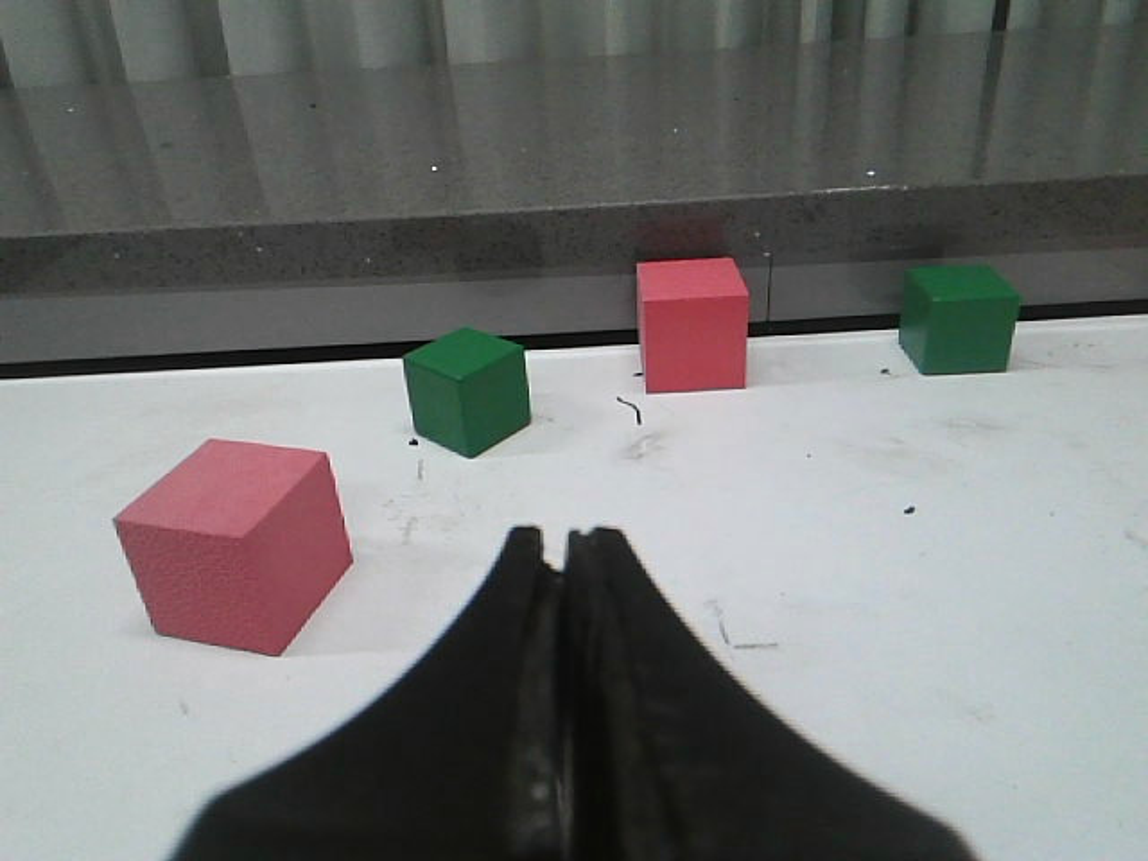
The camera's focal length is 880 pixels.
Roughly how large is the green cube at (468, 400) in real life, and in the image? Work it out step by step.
True span ≈ 7.0 cm
Endpoints: (459, 331), (476, 453)
Span in the image = √((476 - 459)² + (453 - 331)²) = 123 px
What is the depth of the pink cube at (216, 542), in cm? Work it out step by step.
True span ≈ 9.4 cm
Endpoints: (117, 531), (350, 559)
Span in the image = √((350 - 117)² + (559 - 531)²) = 235 px
Depth = focal length × true span / span in the image = 880 × 9.4 / 235 = 35.2 cm
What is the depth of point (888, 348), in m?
0.549
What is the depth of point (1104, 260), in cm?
55.1
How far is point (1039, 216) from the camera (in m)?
0.534
